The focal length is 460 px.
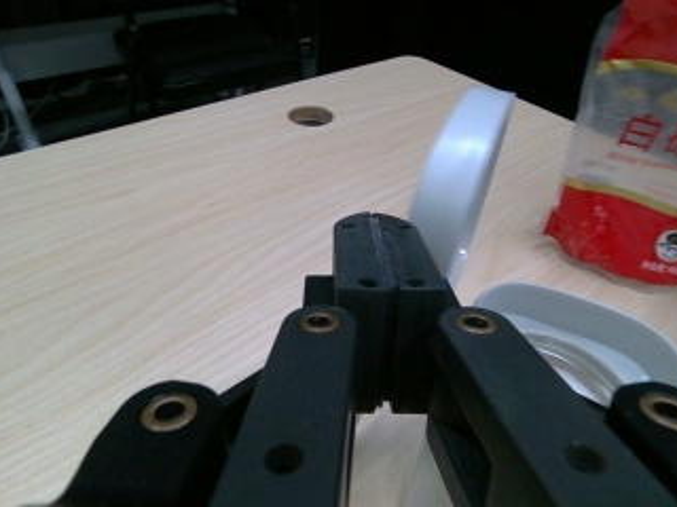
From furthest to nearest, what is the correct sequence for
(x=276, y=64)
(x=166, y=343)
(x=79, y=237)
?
(x=276, y=64) > (x=79, y=237) > (x=166, y=343)

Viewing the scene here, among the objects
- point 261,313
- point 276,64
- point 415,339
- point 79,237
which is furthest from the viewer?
point 276,64

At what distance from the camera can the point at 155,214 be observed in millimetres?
354

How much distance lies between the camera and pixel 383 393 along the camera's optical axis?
9.2 cm

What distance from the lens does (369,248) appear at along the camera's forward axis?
101 mm

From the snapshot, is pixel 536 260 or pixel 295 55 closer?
pixel 536 260

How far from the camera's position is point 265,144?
1.450 ft

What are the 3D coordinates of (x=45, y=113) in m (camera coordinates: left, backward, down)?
(1.034, -1.613, -0.497)

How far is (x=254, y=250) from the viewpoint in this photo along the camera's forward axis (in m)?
0.332

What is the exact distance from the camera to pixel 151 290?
0.976ft

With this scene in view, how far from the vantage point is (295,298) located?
300mm

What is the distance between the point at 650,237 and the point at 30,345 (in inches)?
15.42

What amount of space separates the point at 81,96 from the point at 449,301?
200.3 centimetres

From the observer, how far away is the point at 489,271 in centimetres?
33.0

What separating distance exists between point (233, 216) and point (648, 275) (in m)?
0.303

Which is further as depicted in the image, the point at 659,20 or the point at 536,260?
the point at 536,260

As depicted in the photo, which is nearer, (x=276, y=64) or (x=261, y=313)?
(x=261, y=313)

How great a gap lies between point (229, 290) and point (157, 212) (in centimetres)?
10.4

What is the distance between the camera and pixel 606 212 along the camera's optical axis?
0.306 meters

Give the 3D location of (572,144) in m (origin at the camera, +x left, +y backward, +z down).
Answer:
(-0.152, -0.297, -0.071)

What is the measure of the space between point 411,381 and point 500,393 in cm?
3.0

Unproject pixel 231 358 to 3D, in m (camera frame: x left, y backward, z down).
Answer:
(0.061, -0.263, 0.060)

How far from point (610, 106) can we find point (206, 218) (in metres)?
0.283
